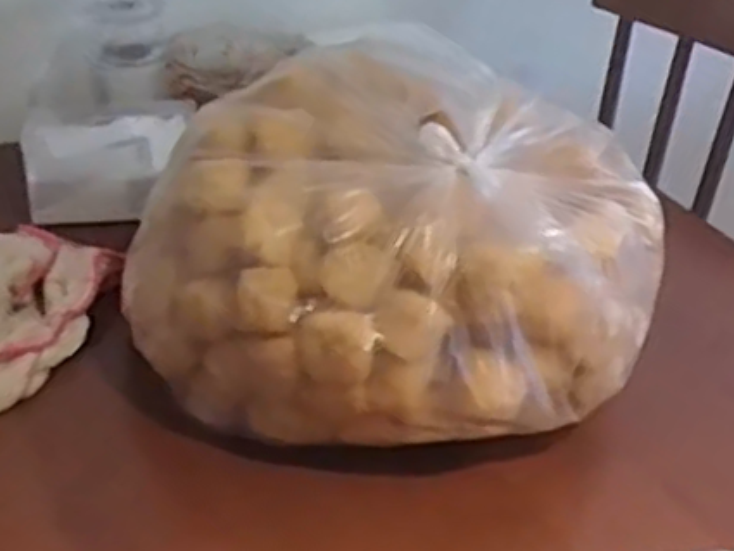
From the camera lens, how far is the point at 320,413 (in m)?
0.540

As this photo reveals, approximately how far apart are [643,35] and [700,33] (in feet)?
0.201

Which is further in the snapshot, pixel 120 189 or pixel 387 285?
pixel 120 189

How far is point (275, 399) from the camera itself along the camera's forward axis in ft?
1.771

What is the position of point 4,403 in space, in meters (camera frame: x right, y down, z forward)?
(-0.208, 0.073, 0.606)

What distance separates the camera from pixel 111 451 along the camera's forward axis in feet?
1.984

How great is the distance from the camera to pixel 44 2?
2.484 ft

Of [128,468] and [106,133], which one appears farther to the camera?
[106,133]

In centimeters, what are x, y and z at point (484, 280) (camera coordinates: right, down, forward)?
(5.8, 0.3, 51.8)

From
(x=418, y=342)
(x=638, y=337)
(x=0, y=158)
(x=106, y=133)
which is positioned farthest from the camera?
(x=0, y=158)

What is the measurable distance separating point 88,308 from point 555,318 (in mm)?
298

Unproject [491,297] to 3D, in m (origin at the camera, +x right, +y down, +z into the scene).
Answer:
(0.062, 0.011, 0.522)

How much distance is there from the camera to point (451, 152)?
1.841ft

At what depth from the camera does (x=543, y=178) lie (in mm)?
583

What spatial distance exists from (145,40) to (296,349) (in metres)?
0.386

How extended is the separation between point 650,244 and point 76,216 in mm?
411

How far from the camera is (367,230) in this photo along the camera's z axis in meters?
0.523

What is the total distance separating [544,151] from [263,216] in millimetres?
174

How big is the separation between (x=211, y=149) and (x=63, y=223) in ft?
0.789

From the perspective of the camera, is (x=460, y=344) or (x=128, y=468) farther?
(x=128, y=468)

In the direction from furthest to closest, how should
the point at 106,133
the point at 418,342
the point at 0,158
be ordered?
the point at 0,158 > the point at 106,133 > the point at 418,342

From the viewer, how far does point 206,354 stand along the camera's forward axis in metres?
0.557

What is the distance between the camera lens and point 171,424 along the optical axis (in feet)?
2.095
